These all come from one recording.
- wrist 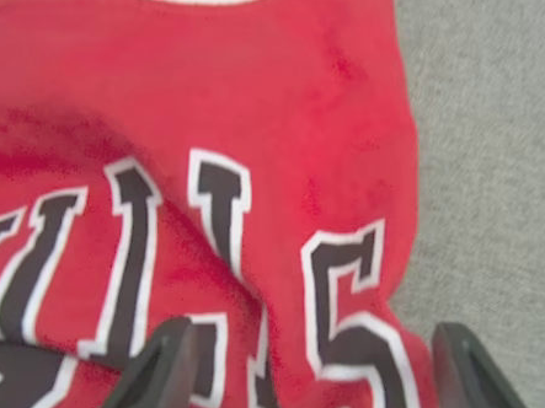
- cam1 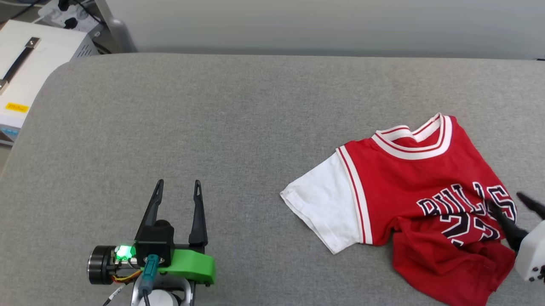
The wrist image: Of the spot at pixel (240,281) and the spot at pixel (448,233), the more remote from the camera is the spot at pixel (448,233).
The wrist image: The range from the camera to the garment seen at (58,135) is 0.142 m.
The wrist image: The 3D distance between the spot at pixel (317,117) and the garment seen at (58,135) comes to 0.060 m.
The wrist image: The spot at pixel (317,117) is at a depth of 0.147 m.
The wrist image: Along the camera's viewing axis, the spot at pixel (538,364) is 0.151 m out.
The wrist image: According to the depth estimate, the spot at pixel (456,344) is 0.095 m from the camera.
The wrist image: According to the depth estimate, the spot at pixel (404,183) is 0.140 m from the camera.
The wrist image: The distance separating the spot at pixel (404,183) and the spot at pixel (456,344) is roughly 0.052 m.
